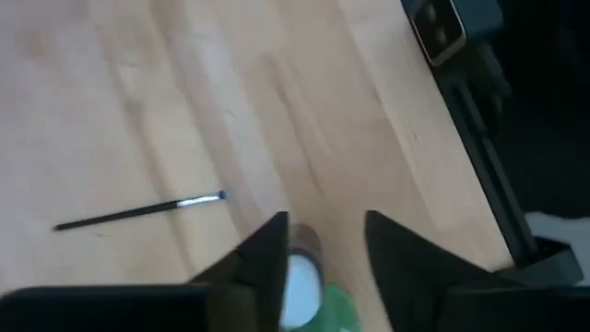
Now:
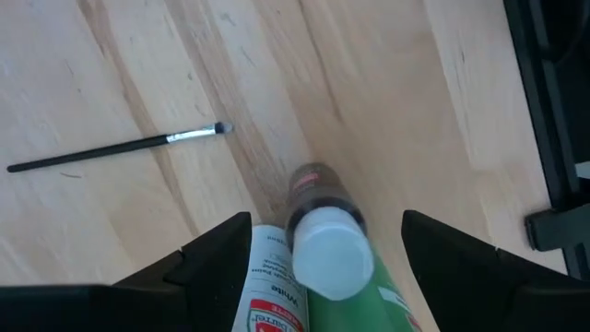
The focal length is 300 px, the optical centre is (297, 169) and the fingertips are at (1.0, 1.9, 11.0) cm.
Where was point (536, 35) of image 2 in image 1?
[474, 122]
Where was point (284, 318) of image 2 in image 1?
out of view
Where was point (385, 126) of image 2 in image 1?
[355, 192]
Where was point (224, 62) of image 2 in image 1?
[227, 144]
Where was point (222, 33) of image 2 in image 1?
[225, 124]
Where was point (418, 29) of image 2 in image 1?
[376, 117]
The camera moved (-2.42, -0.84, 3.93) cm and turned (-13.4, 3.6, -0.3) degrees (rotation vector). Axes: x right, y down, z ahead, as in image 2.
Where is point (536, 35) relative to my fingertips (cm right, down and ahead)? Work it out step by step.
In image 1: (474, 122)
Lens distortion: small
Without the rotation = (474, 122) rotated by (13.4, -3.6, 0.3) degrees = (460, 50)
Shift in x = 460 - 536 = -76 px
Pixels from centre = 460 - 297 = 163 px
Depth = (focal length · move right - pixels from centre · move ahead) / shift = (300 · (-2.42) - 163 · 3.93) / (-76) = (-726 - 640.59) / (-76) = -1366.59 / (-76) = 18.0 cm
Right of the camera ≈ 14.5 cm
Down from the camera ≈ -8.1 cm
From the fingertips = (right, down, depth) - fingertips = (14.5, -8.1, 18.0) - (1.0, 1.9, 11.0) = (13.5, -10.0, 7.0) cm
Between the fingers? no
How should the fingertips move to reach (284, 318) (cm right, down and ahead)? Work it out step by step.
In image 1: out of view, so can't triangulate
Depth ≈ 12.3 cm
Right of the camera = (x - centre x) · depth / focal length = (284 - 297) · 12.3 / 300 = -0.5 cm
Down from the camera = (y - centre y) · depth / focal length = (318 - 169) · 12.3 / 300 = 6.1 cm
From the fingertips = (right, down, depth) - fingertips = (-0.5, 6.1, 12.3) - (1.0, 1.9, 11.0) = (-1.5, 4.2, 1.3) cm
Between the fingers? no
